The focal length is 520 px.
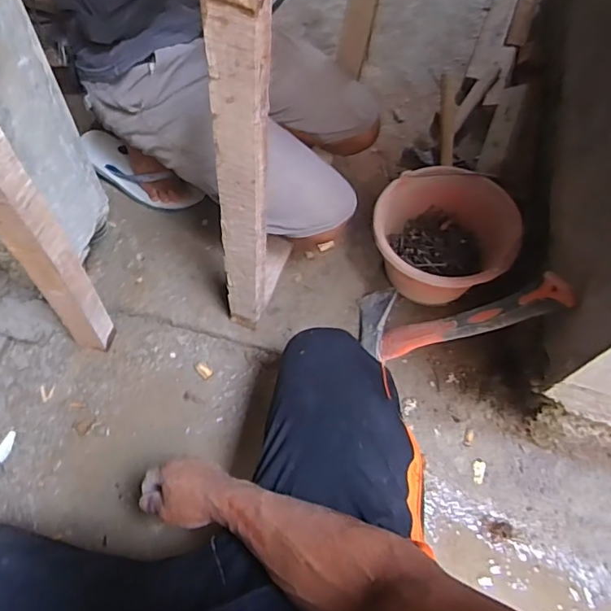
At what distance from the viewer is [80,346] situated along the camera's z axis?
0.93m

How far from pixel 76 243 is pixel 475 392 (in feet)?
2.30

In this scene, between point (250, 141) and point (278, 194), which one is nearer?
point (250, 141)

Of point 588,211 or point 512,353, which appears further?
point 512,353

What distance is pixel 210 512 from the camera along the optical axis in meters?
0.59

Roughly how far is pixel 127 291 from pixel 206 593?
569 mm

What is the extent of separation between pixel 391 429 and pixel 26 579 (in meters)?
0.44

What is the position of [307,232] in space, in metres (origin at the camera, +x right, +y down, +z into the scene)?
(0.002, -0.116, 0.818)

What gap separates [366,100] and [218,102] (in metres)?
0.53

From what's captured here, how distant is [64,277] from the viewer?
0.71 m

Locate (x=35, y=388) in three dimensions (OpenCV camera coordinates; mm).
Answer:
(-470, 144, 889)

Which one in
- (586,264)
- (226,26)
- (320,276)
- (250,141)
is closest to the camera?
(226,26)

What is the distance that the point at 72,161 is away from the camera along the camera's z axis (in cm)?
73.4

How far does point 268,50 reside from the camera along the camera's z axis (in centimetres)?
47.9

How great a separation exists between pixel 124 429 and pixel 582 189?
799mm

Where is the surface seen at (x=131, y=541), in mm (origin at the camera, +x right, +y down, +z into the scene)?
(-268, 361, 796)

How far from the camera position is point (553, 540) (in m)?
0.83

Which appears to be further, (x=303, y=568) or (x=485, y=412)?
(x=485, y=412)

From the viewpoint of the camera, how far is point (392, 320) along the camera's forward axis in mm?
969

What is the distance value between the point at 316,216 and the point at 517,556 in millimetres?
605

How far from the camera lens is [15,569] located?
1.915 ft

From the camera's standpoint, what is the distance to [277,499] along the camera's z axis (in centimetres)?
55.9

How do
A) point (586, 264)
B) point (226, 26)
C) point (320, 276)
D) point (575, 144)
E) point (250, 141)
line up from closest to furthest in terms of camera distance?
point (226, 26)
point (250, 141)
point (586, 264)
point (575, 144)
point (320, 276)
